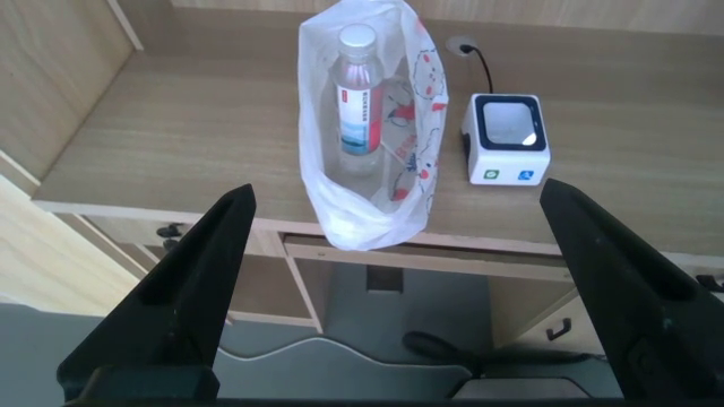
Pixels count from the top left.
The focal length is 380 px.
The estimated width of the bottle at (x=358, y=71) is five centimetres.
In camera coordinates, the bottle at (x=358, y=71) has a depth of thirty-seven centimetres.
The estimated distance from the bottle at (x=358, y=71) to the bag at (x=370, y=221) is fifteen centimetres.
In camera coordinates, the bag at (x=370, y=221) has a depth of forty centimetres.
